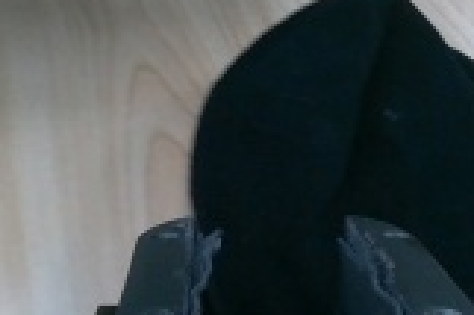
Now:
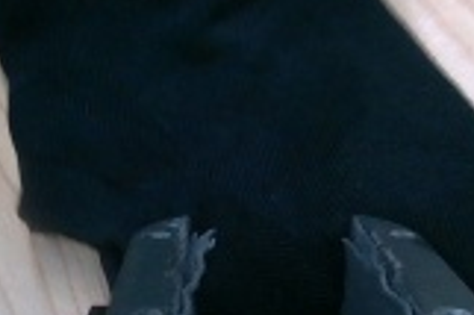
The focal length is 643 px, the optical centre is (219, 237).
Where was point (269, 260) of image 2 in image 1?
moved
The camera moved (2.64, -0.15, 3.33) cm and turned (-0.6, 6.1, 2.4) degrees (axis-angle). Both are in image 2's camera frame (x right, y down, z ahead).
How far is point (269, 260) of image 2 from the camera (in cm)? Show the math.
Match in image 1: it moved, so can't triangulate
Depth ≈ 9.8 cm
